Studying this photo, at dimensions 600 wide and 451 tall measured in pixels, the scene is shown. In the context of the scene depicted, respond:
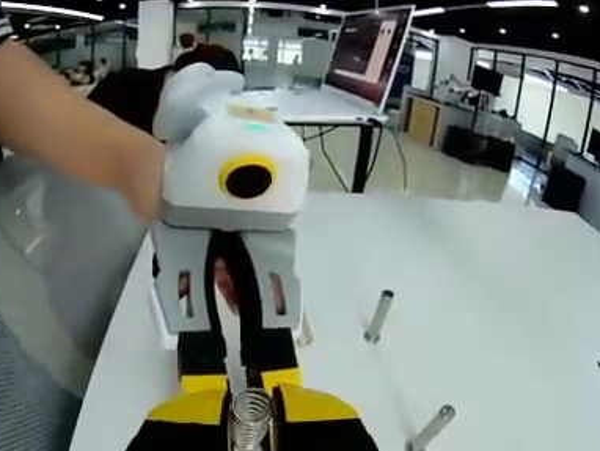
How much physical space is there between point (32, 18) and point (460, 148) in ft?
24.027

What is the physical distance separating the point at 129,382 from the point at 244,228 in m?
0.171

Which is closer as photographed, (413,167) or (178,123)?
(178,123)

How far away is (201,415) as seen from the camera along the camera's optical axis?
0.277ft

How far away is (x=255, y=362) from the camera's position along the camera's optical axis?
0.514 feet

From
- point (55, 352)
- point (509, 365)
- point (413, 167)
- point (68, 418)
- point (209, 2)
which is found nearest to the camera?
point (68, 418)

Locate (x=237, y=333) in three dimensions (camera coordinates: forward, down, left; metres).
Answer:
(0.302, 0.103, 0.057)

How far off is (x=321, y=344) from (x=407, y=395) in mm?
96

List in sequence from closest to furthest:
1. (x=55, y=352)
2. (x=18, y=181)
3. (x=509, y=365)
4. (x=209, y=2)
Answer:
(x=55, y=352) < (x=18, y=181) < (x=509, y=365) < (x=209, y=2)

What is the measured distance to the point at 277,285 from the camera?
0.596 feet

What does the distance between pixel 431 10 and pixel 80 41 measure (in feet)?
19.418

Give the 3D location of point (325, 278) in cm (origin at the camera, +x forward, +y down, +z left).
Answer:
(39.7, 6.3, -3.2)

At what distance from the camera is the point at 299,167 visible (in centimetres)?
15.8

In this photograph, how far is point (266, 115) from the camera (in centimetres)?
15.8

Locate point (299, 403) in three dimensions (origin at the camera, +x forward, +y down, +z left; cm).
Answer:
(9.5, 5.5, -0.2)

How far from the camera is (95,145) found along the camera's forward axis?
0.206 metres

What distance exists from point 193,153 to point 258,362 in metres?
0.106

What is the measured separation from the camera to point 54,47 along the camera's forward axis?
3897 mm

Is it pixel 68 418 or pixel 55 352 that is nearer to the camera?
pixel 68 418

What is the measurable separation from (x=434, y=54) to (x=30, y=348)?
21.575 ft

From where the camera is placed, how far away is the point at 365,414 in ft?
0.771

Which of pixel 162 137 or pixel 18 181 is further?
pixel 18 181

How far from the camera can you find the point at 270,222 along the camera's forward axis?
18.5cm
